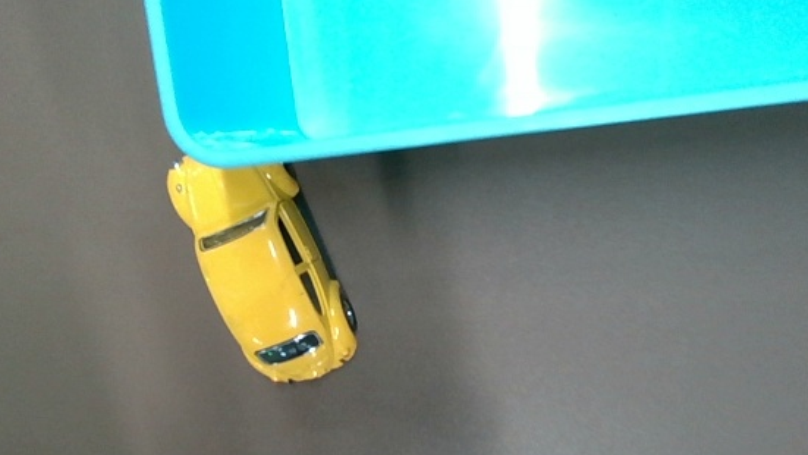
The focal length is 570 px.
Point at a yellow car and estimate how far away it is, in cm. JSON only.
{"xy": [279, 295], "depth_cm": 21.9}
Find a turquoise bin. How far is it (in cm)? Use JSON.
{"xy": [295, 55], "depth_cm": 22.4}
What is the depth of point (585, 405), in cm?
24.8
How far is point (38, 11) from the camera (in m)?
0.230
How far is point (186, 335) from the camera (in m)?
0.258
